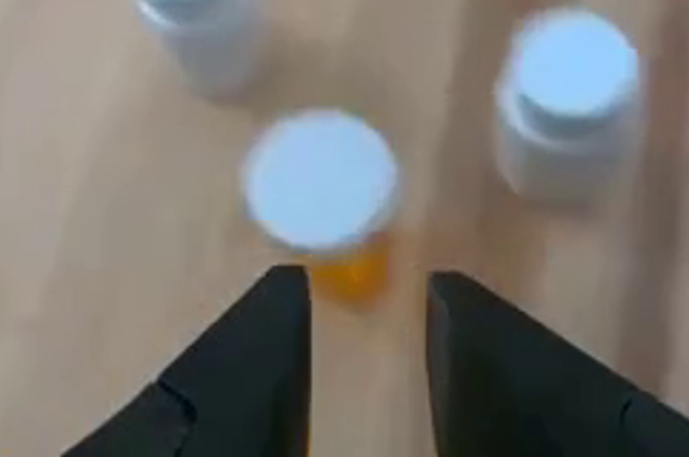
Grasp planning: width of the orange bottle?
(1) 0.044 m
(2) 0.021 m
(1) 0.044 m
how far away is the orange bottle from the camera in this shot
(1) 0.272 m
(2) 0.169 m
(1) 0.272 m
